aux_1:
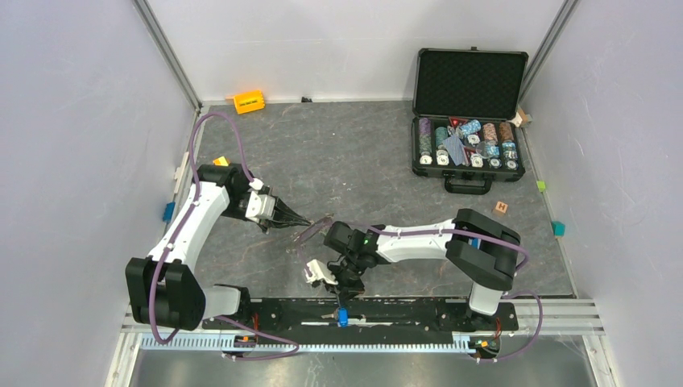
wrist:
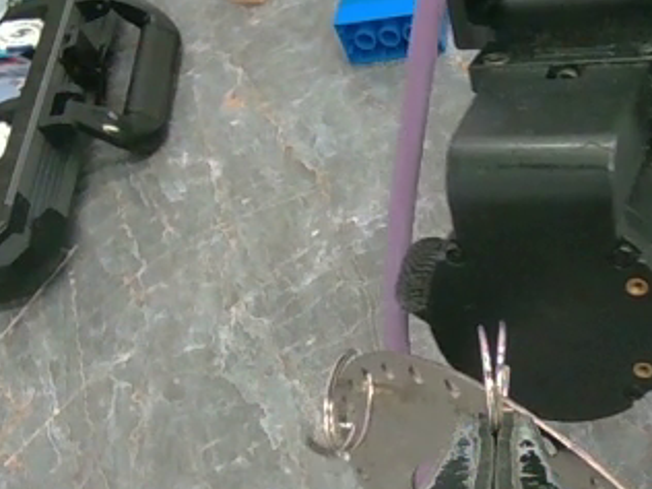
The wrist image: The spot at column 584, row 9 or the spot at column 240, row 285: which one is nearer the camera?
the spot at column 584, row 9

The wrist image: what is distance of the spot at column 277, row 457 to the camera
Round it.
43 cm

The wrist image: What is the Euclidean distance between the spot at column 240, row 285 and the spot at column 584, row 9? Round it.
32 cm

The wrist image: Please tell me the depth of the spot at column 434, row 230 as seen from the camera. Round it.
48 cm

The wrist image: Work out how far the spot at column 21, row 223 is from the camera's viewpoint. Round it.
53 cm

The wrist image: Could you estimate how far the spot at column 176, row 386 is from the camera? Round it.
48 cm

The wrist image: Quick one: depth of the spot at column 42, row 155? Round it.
57 cm

